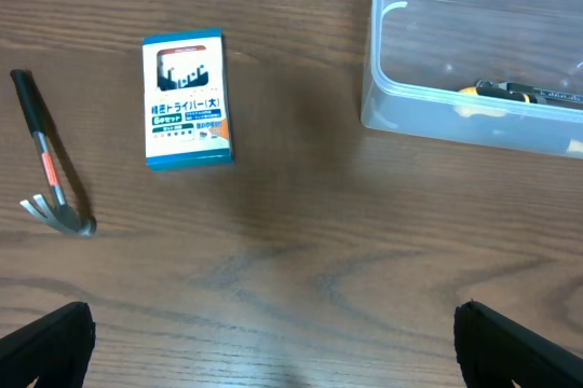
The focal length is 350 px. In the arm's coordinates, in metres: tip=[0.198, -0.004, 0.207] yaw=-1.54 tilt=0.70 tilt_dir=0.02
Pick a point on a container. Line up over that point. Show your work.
Container: pixel (547, 44)
Going straight down, the gripper lands at: (279, 291)
Error right in the picture ≈ 0.278 m
Error up in the picture ≈ 0.254 m
Picture right, in the arm's axes = (cos(yaw), sin(yaw)) = (cos(-1.54), sin(-1.54)) = (0.031, -1.000)
Picture up, in the arm's axes = (-sin(yaw), cos(yaw)) = (1.000, 0.031)
Move = error right × picture right + error up × picture up = 0.278 × (0.031, -1.000) + 0.254 × (1.000, 0.031) = (0.263, -0.270) m
Goal = tip + move = (0.198, -0.004) + (0.263, -0.270) = (0.461, -0.274) m
Distance to move = √(0.263² + (-0.270)²) = 0.377 m
Lined up before the move (within 0.02 m)? 0.377 ≥ 0.02, so no
